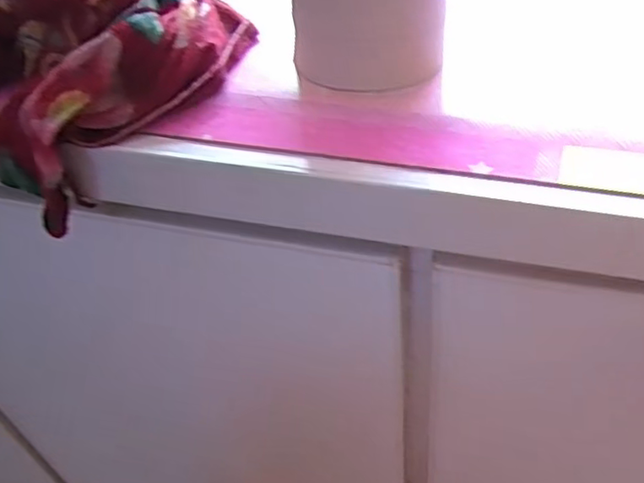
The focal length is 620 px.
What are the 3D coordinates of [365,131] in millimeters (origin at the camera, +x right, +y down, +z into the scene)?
(23, -54, 314)

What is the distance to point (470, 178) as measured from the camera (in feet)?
0.922

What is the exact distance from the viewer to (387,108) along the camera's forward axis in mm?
328

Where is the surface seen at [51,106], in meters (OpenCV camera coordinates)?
(-0.129, -0.064, 0.319)

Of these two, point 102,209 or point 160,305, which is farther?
point 160,305

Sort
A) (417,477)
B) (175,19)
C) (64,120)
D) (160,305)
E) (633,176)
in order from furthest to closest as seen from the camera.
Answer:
(160,305), (417,477), (175,19), (64,120), (633,176)

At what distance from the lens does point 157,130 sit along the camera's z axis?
0.339m

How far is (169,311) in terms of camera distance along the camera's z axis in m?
0.884

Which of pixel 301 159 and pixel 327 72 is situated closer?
pixel 301 159

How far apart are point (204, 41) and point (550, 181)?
197 mm

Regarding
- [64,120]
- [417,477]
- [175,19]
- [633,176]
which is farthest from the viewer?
[417,477]

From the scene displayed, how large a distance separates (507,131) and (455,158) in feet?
0.110

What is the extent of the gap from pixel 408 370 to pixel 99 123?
240 millimetres

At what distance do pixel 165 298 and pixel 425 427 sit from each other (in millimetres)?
516

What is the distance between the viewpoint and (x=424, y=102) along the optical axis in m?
0.332

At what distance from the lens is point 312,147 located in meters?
0.308

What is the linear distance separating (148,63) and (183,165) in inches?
2.34

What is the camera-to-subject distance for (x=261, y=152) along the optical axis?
0.309 meters

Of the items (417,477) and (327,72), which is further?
(417,477)

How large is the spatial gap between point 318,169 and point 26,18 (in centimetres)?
17.7

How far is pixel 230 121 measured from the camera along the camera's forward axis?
33.3cm

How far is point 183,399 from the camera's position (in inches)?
37.25

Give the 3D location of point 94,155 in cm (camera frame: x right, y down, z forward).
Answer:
(-11.6, -4.3, 33.4)
